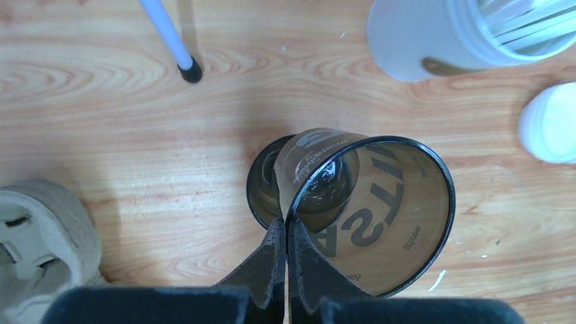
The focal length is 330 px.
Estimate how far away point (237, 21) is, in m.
0.32
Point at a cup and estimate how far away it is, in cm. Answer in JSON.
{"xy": [364, 186], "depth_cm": 20.6}
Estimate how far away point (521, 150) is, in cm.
41.2
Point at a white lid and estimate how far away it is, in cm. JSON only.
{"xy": [559, 127], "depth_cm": 38.9}
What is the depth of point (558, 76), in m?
0.40
